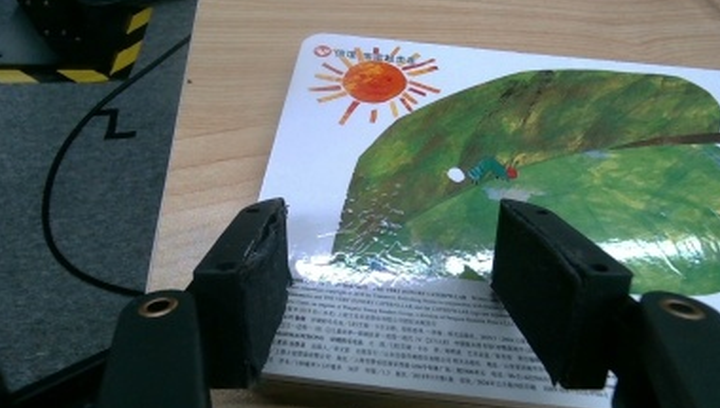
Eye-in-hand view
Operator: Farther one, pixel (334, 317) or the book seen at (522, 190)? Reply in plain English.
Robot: Seen from the camera, of pixel (334, 317) and the book seen at (522, 190) the further one is the book seen at (522, 190).
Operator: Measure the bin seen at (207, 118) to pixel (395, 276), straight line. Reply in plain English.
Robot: I can't find the bin in this picture.
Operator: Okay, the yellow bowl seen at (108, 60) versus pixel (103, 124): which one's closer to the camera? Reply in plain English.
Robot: I can't find the yellow bowl in this picture.
